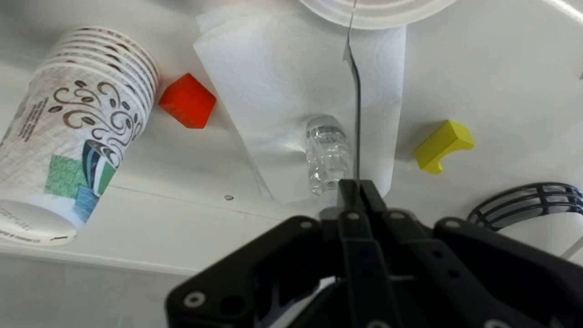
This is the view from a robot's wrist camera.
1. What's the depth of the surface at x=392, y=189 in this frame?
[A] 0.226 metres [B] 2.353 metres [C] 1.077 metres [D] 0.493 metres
[D] 0.493 metres
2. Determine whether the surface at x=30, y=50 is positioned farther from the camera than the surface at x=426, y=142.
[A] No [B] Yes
[A] No
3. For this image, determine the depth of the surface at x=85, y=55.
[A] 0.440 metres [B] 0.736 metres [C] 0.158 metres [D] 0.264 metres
[D] 0.264 metres
